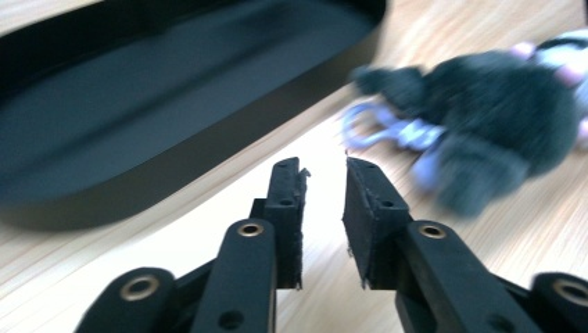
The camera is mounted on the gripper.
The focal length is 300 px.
Measure point (305, 128) to point (247, 233), straight line. Measure in centimeters.
12.2 cm

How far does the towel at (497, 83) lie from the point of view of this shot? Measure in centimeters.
Not in this picture

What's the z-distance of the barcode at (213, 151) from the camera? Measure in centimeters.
Not in the image

Where in the image do you see the plush, and how far from the camera (in centimeters)?
(486, 118), 13.9 cm

What is the true 3D distance from the black oval tray at (139, 104) to point (96, 90)? Measure in centimeters.
3.7 cm

